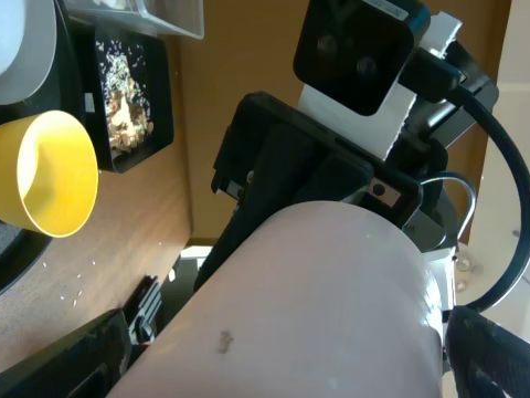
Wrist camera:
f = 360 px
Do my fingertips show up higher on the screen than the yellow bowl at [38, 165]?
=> No.
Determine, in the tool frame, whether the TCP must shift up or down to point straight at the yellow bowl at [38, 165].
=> Down.
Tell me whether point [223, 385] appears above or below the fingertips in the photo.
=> Below.
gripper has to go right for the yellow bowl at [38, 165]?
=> No.
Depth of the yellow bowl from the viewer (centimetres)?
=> 37.0 centimetres.
